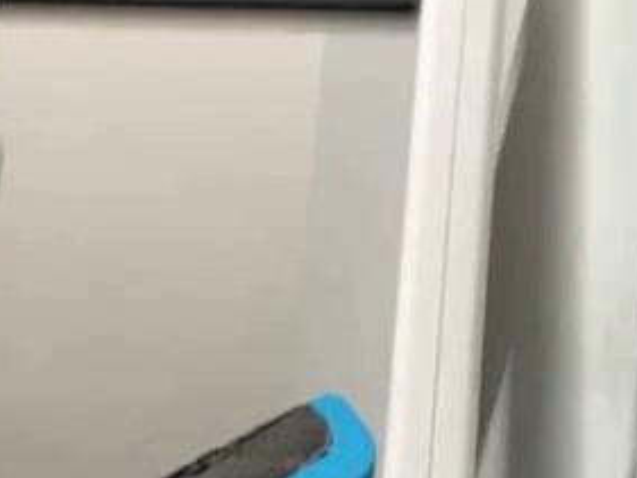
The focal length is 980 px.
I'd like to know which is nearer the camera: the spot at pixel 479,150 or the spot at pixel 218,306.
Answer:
The spot at pixel 479,150
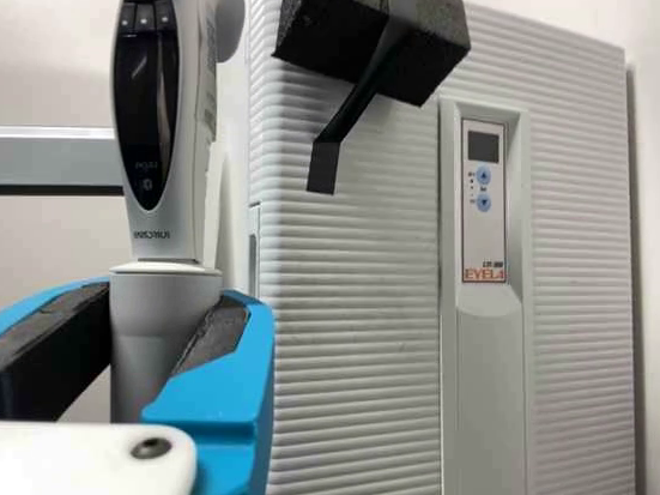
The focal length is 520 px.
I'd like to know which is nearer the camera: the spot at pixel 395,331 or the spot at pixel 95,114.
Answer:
The spot at pixel 395,331
